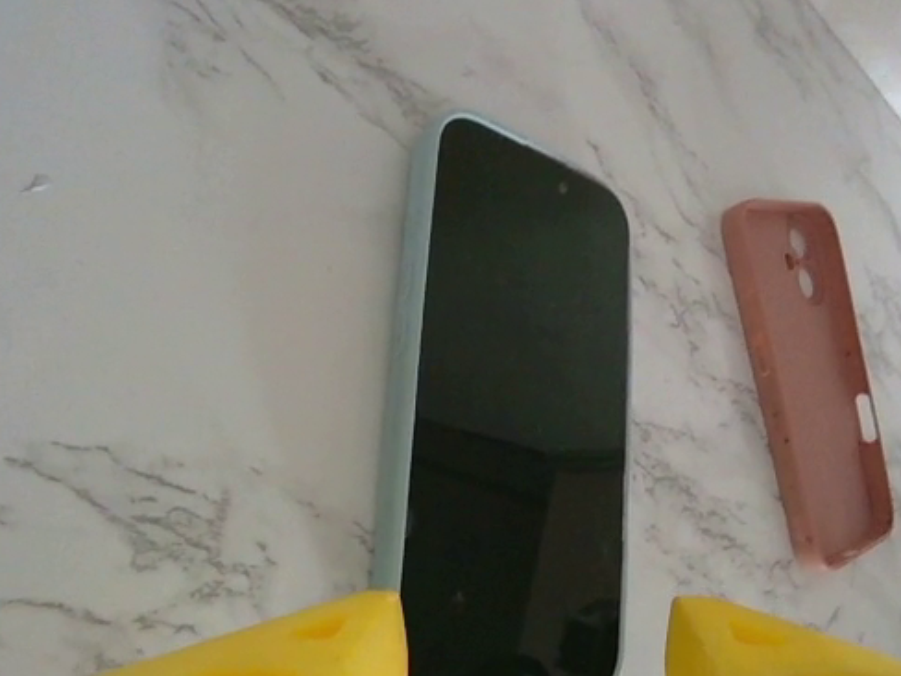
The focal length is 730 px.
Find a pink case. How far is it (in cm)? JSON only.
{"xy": [807, 383], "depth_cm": 30.2}
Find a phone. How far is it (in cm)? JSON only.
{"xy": [517, 410], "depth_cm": 18.5}
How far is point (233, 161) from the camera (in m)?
0.158
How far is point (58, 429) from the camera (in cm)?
12.8
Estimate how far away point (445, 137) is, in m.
0.185
